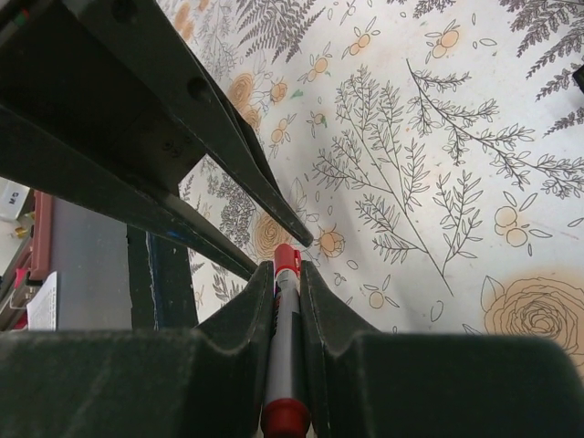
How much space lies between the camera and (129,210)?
137 millimetres

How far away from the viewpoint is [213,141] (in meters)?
0.139

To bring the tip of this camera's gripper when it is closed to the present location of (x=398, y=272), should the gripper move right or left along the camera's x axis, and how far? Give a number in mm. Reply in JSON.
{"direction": "right", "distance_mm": 58}

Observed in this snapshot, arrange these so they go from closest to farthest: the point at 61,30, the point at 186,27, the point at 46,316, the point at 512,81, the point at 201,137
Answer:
the point at 61,30 < the point at 201,137 < the point at 512,81 < the point at 186,27 < the point at 46,316

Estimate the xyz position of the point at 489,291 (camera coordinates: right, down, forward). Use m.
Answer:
(0.089, 0.031, 0.160)

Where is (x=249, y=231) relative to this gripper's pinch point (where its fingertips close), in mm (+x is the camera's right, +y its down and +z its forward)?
(-32, -13, 135)

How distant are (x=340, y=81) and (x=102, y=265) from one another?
1.360ft

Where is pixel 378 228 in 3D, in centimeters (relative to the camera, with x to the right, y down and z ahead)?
(4.9, 0.3, 20.6)

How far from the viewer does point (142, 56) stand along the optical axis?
4.58 inches

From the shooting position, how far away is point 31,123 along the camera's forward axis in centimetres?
11.0

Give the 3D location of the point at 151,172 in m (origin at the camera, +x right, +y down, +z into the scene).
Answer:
(-0.066, -0.024, 0.169)

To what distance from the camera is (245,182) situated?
14.7 centimetres

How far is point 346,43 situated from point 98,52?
0.179 m

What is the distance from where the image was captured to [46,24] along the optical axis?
0.107 m

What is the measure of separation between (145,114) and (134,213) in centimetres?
4.2

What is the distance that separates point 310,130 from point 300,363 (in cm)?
19.7

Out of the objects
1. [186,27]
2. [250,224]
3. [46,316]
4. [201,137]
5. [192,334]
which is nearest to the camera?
[192,334]

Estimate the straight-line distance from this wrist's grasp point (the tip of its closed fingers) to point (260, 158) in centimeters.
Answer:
6.8

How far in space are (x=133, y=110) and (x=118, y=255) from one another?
36.4 cm

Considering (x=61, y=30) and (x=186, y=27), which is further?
(x=186, y=27)

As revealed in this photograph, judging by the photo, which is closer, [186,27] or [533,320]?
[533,320]

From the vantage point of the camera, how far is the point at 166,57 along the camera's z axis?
0.396ft

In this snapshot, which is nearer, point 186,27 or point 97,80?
point 97,80

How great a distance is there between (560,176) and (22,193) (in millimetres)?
2518

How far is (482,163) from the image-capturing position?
173 millimetres

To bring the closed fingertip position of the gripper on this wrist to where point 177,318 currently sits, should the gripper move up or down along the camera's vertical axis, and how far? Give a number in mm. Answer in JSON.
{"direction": "down", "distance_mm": 71}

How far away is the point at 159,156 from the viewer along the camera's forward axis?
168mm
